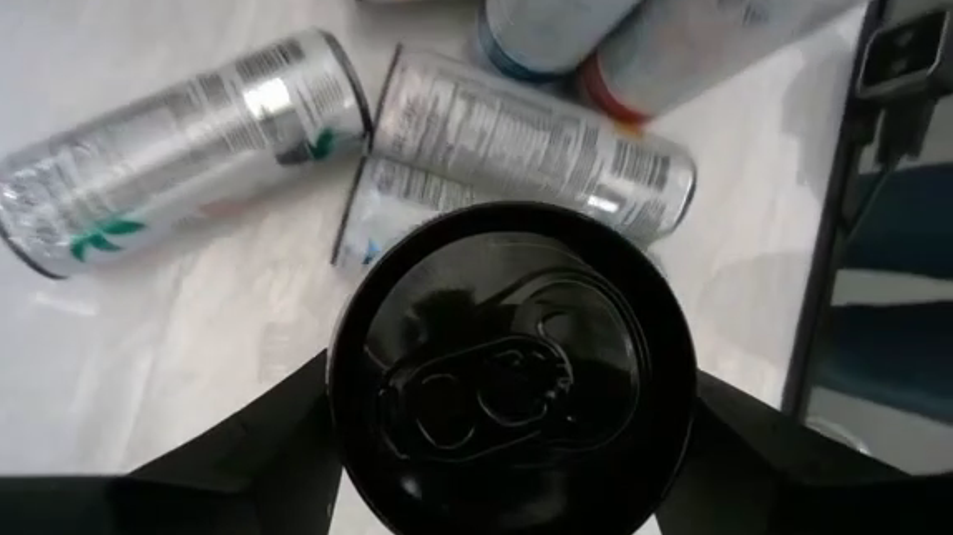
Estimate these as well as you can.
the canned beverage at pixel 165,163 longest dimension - 152 mm.
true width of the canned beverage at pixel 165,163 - 55 mm.
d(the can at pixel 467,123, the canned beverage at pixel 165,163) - 127 mm.
